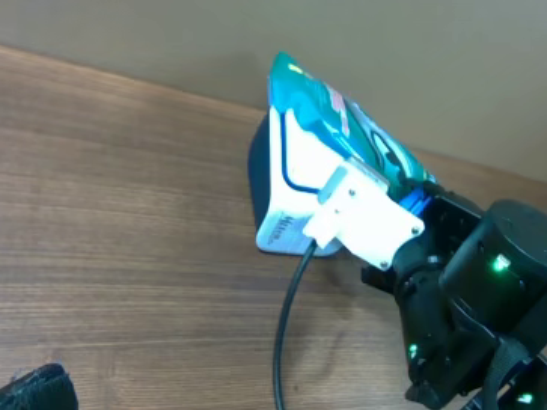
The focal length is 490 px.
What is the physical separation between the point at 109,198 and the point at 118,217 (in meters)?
0.02

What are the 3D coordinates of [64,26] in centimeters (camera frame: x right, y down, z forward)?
(-18.4, -15.8, 45.8)

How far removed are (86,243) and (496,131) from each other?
528 mm

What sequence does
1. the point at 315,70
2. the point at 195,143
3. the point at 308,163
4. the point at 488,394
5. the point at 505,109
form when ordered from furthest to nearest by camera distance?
1. the point at 505,109
2. the point at 315,70
3. the point at 195,143
4. the point at 308,163
5. the point at 488,394

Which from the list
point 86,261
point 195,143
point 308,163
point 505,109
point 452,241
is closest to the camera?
point 452,241

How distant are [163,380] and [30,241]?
136mm

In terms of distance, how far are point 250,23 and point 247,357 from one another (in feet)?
1.00

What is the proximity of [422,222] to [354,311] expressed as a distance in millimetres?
130

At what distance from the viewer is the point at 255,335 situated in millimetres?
386

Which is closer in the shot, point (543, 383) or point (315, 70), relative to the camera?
point (543, 383)

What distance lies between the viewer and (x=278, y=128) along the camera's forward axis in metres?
0.42

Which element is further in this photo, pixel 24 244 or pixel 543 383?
pixel 24 244

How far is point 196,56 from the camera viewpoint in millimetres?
497

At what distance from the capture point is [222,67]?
51.0 centimetres

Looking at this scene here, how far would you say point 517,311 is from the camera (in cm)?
24.5

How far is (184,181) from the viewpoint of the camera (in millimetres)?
453

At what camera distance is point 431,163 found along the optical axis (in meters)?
0.64

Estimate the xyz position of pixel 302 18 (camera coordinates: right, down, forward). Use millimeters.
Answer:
(29, -179, 474)

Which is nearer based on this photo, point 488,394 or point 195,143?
point 488,394

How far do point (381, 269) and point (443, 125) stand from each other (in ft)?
1.08

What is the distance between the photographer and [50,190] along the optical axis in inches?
15.55

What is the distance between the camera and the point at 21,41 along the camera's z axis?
465 mm

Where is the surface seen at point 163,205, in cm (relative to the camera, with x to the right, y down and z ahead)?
(-9.2, 0.1, 42.8)
